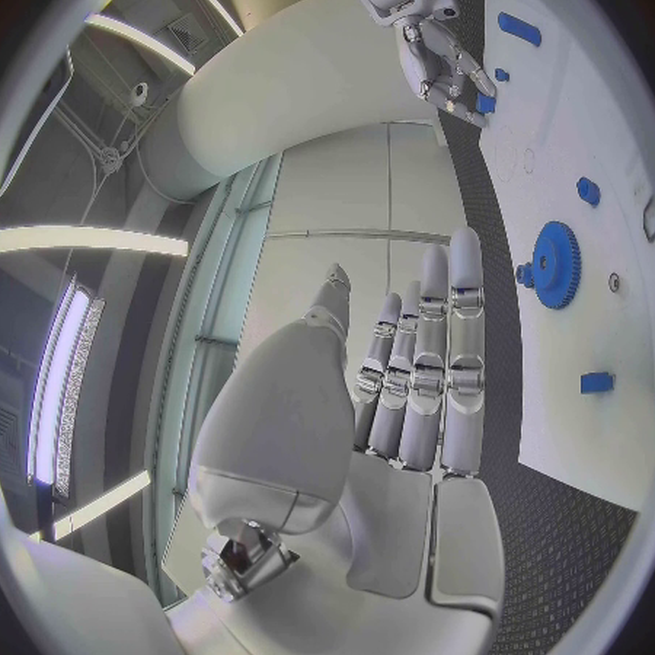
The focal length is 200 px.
Prompt: farther from camera: point (303, 156) or point (325, 133)? Tell me briefly.
Response: Point (303, 156), by depth.

Prompt: Report the depth value at point (304, 134). Report lengths in metres. Tell me briefly.
Response: Around 1.17 metres.

Prompt: what depth is point (189, 408) at
Report lengths in metres. Answer in a sentence.
Response: That's 1.54 metres.

Prompt: point (219, 153) vs point (229, 249), which is further away
Tell me briefly.
Response: point (229, 249)

Prompt: What's the camera depth reading for point (409, 184) in metres? Answer in a sentence.
Response: The depth is 1.08 metres.

Prompt: Estimate the real-world distance between point (304, 134) and point (303, 156). Report lengths in metres. Tell me briefly.
Response: Around 0.23 metres.

